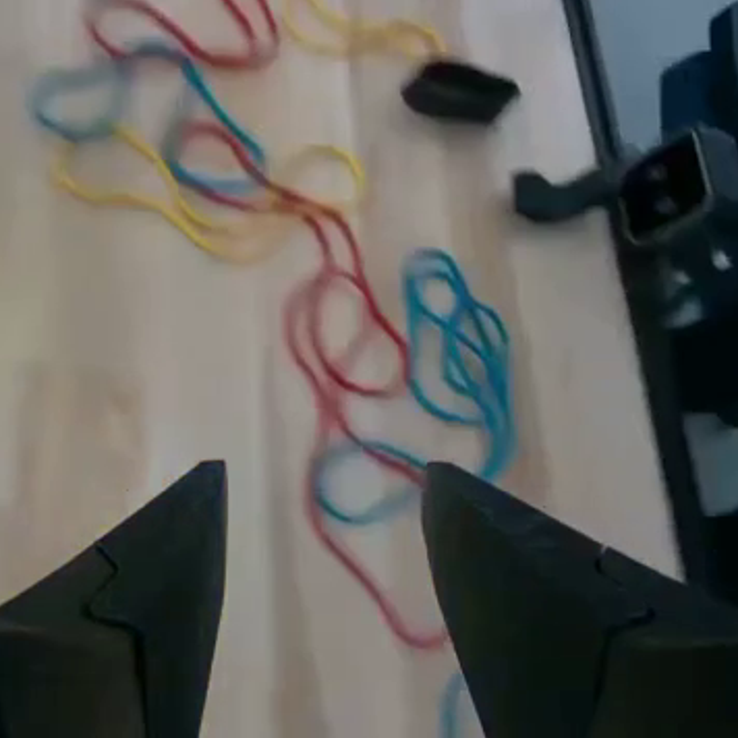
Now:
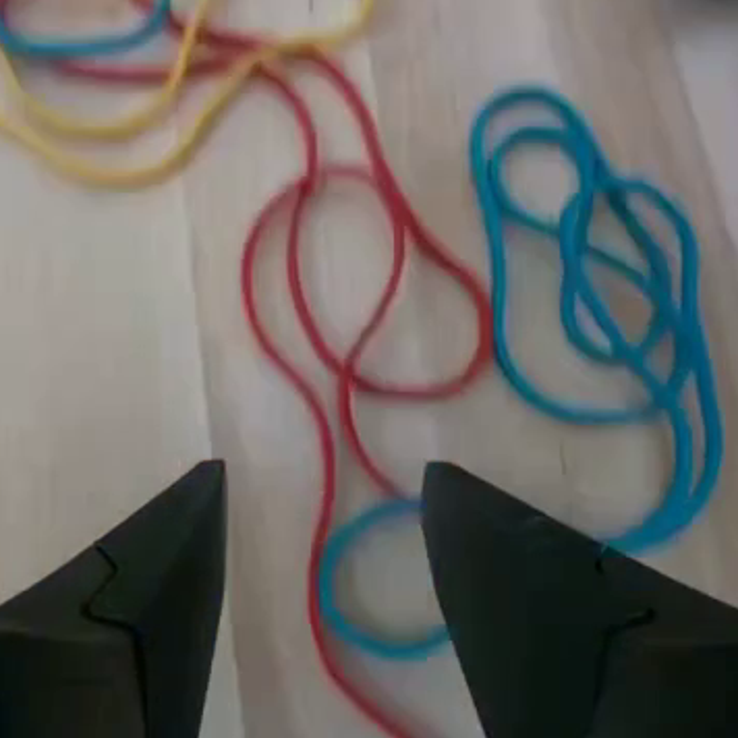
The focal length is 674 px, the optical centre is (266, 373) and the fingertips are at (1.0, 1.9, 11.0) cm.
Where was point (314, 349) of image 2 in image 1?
[320, 361]
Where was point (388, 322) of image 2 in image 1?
[357, 354]
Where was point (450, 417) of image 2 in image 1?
[385, 406]
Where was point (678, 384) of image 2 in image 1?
[495, 410]
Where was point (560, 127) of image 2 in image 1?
[450, 273]
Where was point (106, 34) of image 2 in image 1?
[225, 178]
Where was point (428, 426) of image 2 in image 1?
[373, 408]
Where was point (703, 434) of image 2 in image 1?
[506, 436]
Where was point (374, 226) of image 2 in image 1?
[354, 305]
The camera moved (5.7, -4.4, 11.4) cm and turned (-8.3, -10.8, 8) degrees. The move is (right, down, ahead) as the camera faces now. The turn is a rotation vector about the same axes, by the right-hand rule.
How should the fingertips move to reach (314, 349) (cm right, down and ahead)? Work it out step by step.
Same point in image 1: (320, 361)
Lens distortion: small
Corrected for the turn = (320, 361) rotated by (8.3, 10.8, -8) degrees = (444, 243)
Disparity in x = 444 - 314 = 130 px
Pixels from centre = 444 - 266 = 178 px
Depth = (focal length * move right - pixels from centre * move ahead) / disparity = (674 * 5.7 - 178 * 11.4) / 130 = (3841.8 - 2029.2) / 130 = 1812.6 / 130 = 13.9 cm
Right of the camera = (x - centre x) * depth / focal length = (314 - 266) * 13.9 / 674 = 1.0 cm
Down from the camera = (y - centre y) * depth / focal length = (349 - 373) * 13.9 / 674 = -0.5 cm
Offset = (right, down, depth) - fingertips = (1.0, -0.5, 13.9) - (1.0, 1.9, 11.0) = (0.0, -2.4, 2.9) cm
Between the fingers? no
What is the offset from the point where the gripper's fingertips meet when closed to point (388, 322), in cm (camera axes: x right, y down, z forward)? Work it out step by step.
Same point in image 1: (357, 354)
Lens distortion: small
Corrected for the turn = (357, 354) rotated by (8.3, 10.8, -8) degrees = (483, 229)
Disparity in x = 483 - 388 = 95 px
Pixels from centre = 483 - 266 = 217 px
Depth = (focal length * move right - pixels from centre * move ahead) / disparity = (674 * 5.7 - 217 * 11.4) / 95 = (3841.8 - 2473.8) / 95 = 1368 / 95 = 14.4 cm
Right of the camera = (x - centre x) * depth / focal length = (388 - 266) * 14.4 / 674 = 2.6 cm
Down from the camera = (y - centre y) * depth / focal length = (322 - 373) * 14.4 / 674 = -1.1 cm
Offset = (right, down, depth) - fingertips = (2.6, -1.1, 14.4) - (1.0, 1.9, 11.0) = (1.6, -3.0, 3.4) cm
Between the fingers? no
